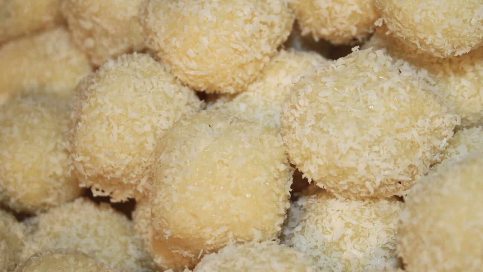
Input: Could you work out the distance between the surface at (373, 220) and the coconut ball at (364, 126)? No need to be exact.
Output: 2 centimetres.
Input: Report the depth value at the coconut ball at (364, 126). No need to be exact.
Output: 18 centimetres.
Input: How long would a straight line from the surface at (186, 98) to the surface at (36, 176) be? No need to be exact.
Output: 4 centimetres.
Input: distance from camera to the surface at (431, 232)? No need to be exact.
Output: 16 centimetres.
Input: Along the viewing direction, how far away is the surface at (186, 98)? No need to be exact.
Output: 20 centimetres.
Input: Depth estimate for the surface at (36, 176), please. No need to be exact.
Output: 20 centimetres.
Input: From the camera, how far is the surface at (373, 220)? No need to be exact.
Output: 18 centimetres.
